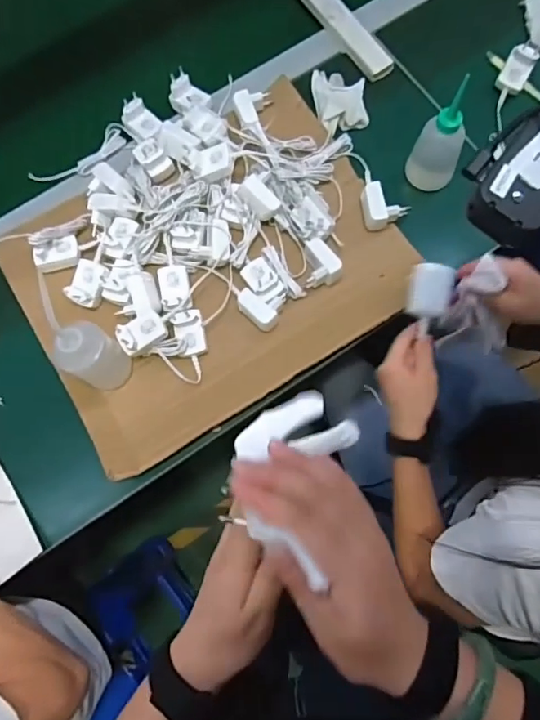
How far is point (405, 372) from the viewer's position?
58.0 cm

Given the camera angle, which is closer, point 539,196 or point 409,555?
point 539,196

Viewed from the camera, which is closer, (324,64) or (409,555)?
(409,555)

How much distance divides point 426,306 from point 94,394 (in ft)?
1.434

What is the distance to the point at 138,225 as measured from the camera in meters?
0.737

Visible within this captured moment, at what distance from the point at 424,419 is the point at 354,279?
0.240 meters

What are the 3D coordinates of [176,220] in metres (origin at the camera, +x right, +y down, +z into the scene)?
(-0.128, -0.192, 0.723)

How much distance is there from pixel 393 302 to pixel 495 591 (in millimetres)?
393

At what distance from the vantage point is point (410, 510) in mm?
599

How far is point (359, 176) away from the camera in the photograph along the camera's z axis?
755 millimetres

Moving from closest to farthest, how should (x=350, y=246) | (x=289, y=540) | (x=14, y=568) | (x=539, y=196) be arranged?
1. (x=289, y=540)
2. (x=539, y=196)
3. (x=14, y=568)
4. (x=350, y=246)

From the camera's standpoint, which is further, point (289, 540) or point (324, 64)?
point (324, 64)

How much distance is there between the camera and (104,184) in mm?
743

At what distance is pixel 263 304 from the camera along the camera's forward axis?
69.4 centimetres

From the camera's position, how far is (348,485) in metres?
0.331

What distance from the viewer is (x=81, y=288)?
702mm

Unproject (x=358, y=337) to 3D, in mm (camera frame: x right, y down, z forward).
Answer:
(116, -30, 691)

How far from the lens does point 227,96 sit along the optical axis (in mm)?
798

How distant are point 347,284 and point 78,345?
36.3cm

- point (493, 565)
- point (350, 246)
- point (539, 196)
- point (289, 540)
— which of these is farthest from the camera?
point (350, 246)

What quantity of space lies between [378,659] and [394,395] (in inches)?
13.26

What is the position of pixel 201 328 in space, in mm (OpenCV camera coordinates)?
(-90, -41, 693)

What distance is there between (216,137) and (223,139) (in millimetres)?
11
